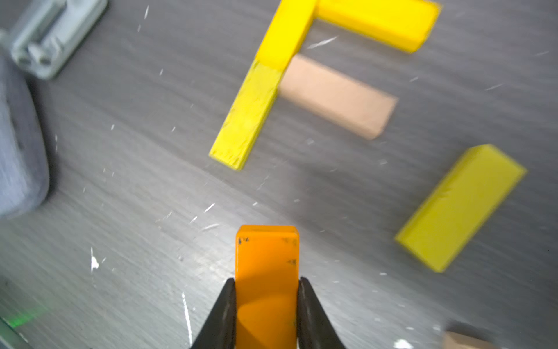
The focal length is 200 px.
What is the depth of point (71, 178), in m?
0.205
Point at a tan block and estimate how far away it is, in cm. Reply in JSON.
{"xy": [314, 86], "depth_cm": 15.8}
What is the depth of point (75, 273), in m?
0.195
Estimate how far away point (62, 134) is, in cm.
21.2
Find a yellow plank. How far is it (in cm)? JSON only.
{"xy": [237, 136], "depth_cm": 16.1}
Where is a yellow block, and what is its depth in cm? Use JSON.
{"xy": [485, 175], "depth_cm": 13.4}
